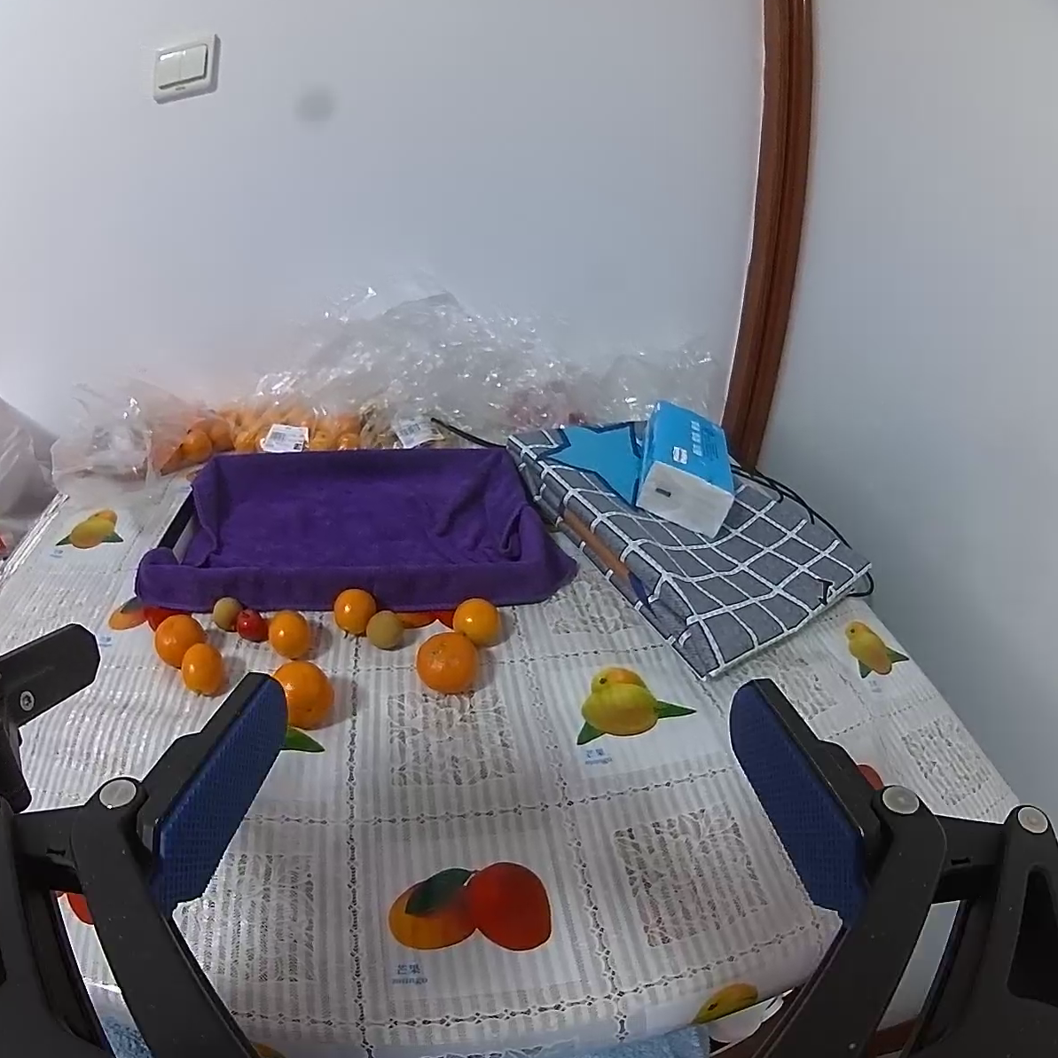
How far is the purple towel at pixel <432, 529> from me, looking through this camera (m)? roughly 0.502 metres
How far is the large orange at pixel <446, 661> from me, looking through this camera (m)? roughly 0.345 metres
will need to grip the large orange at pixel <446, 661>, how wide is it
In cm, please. roughly 4.1 centimetres
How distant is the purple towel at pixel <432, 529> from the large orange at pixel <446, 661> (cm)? roughly 18.1 centimetres
